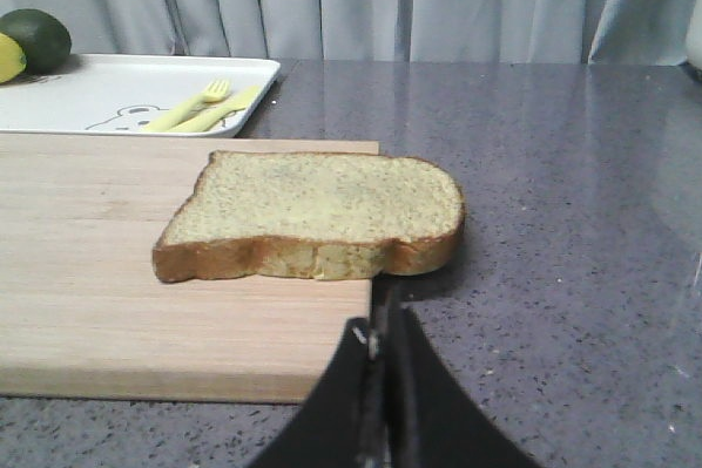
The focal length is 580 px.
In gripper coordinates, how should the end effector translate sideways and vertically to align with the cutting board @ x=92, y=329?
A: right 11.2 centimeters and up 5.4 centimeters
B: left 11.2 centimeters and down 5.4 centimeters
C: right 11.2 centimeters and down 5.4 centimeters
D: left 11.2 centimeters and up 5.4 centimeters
B: left 11.2 centimeters and down 5.4 centimeters
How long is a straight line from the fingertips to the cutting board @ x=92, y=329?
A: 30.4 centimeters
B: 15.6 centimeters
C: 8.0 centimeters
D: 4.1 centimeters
B: 15.6 centimeters
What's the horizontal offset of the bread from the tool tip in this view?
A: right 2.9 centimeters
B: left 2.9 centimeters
B: left 2.9 centimeters
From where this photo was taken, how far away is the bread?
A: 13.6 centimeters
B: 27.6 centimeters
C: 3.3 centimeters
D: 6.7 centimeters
B: 27.6 centimeters
